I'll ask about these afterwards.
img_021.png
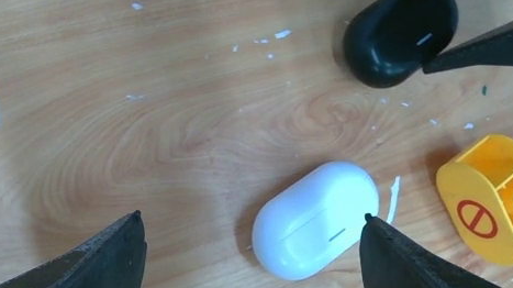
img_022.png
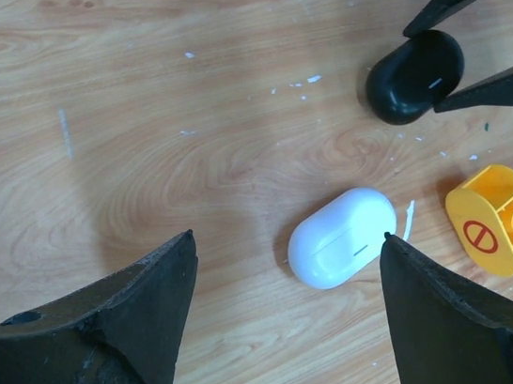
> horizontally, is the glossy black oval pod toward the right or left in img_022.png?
right
